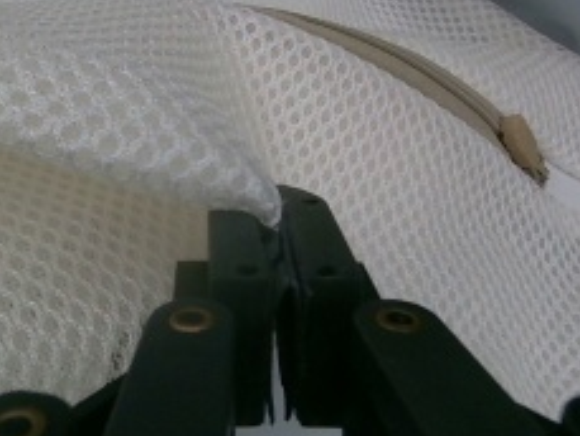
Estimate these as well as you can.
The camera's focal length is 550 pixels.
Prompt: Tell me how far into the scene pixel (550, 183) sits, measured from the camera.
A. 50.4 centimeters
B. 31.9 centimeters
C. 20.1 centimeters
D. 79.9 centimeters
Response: C

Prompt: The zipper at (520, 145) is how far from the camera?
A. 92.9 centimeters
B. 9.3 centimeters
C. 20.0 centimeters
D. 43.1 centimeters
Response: C

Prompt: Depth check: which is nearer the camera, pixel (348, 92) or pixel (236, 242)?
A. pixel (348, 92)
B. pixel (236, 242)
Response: B

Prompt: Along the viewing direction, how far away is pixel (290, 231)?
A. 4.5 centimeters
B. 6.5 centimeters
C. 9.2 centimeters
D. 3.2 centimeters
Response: C

